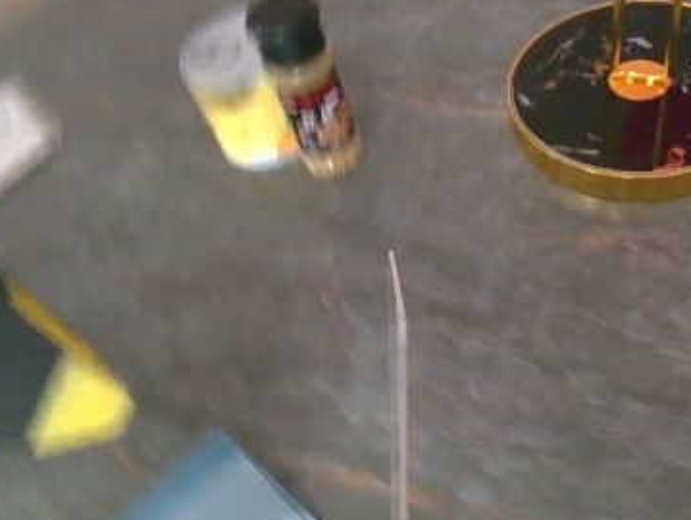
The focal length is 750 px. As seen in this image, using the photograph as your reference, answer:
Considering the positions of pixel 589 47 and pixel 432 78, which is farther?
pixel 432 78

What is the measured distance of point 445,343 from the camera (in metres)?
0.381

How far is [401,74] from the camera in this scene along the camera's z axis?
51.9 cm

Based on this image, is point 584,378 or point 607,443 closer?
point 607,443

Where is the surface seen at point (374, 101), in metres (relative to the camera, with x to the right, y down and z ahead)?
(0.020, -0.105, 0.509)

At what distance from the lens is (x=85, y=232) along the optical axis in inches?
19.63

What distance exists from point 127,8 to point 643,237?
1.546 ft

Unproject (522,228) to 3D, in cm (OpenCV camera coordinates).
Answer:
(9.9, -1.8, 41.4)

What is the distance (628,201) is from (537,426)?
0.144 metres

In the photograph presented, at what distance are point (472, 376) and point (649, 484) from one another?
0.097 meters

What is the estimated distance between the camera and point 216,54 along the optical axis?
0.477 metres

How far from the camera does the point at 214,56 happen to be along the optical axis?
47.6 centimetres

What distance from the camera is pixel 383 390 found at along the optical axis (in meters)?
0.374

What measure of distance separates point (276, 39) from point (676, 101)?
22.5cm

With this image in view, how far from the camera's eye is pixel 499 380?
36.1 centimetres

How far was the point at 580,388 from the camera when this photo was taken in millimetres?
347

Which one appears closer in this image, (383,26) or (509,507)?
(509,507)
